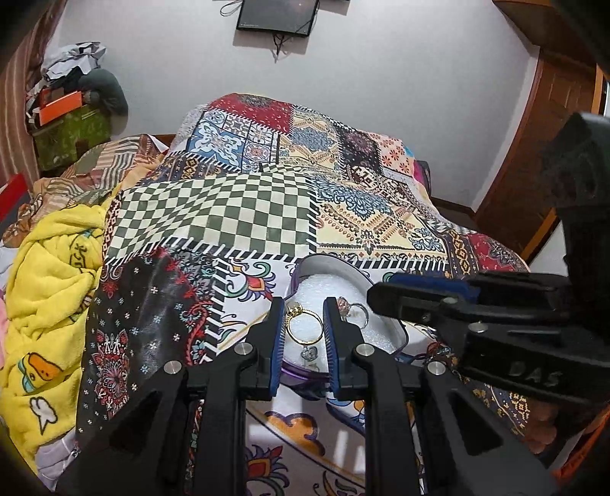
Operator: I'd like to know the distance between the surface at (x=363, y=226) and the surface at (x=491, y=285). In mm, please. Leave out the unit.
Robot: 159
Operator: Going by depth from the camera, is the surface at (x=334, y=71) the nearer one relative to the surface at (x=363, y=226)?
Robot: no
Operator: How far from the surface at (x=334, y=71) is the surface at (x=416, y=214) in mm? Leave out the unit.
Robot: 1211
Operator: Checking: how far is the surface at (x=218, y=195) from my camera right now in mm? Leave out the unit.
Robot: 235
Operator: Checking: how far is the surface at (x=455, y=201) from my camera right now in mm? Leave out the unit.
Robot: 1857
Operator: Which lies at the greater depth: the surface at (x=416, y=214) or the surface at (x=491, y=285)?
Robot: surface at (x=416, y=214)
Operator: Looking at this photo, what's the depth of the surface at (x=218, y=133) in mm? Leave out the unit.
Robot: 461
